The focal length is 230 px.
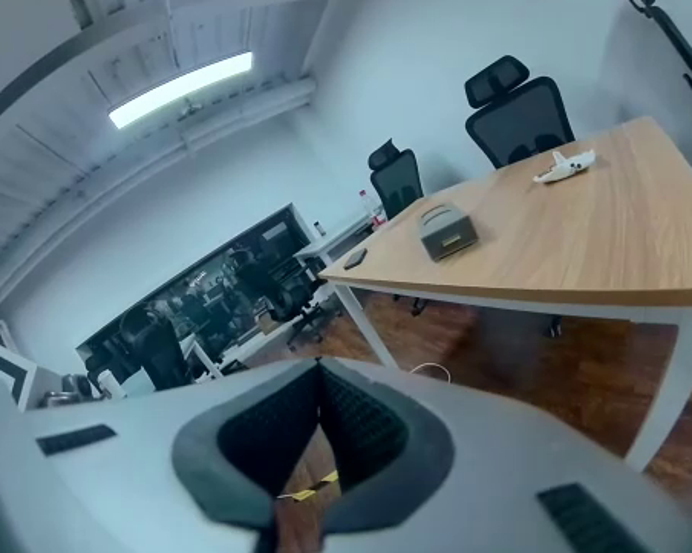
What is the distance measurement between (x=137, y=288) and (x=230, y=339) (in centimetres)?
136.9

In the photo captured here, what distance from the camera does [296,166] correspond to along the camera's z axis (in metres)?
2.92

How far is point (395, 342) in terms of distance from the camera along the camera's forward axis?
160.8cm

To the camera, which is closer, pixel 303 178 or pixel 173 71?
pixel 173 71

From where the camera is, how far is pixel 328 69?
1.99 meters

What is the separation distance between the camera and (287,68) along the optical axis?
2.26m

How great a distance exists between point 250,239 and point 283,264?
564mm

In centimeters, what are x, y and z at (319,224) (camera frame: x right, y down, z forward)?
(-34.9, -68.7, 298.4)

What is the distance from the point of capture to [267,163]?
108.59 inches

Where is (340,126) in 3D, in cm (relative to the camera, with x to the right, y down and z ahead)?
(-2.9, -183.0, 248.7)

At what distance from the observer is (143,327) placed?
0.92 m

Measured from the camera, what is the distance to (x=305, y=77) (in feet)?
7.36

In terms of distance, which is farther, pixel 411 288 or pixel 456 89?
pixel 456 89

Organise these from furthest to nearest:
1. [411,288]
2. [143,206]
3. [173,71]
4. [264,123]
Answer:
[264,123], [143,206], [173,71], [411,288]

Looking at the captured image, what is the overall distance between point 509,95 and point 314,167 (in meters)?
2.59

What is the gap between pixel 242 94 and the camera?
2356mm

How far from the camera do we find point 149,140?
6.245 ft

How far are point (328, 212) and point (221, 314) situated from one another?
200.9 centimetres

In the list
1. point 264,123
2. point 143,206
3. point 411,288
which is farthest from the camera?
point 264,123

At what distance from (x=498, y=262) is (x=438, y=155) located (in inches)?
74.53

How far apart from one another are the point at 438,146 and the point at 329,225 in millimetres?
1762

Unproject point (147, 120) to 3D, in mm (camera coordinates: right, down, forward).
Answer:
(-2204, -1722, 1678)

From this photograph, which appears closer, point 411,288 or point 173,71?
point 411,288
